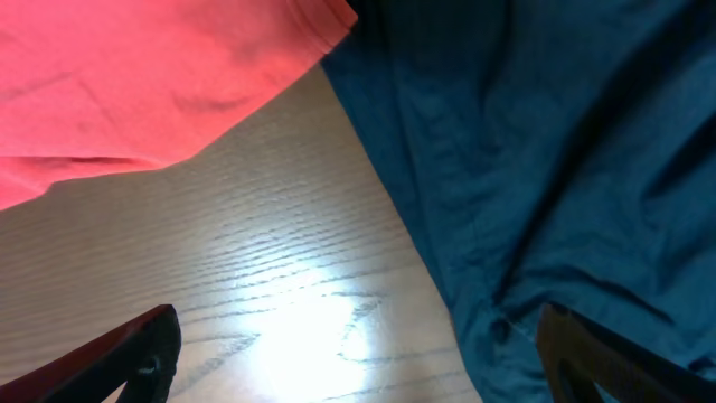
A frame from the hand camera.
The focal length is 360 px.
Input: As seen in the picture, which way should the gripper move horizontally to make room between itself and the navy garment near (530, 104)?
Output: Left.
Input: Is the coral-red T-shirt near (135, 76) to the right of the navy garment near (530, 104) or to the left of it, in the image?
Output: Left.
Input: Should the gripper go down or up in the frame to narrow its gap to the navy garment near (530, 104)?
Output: Up.
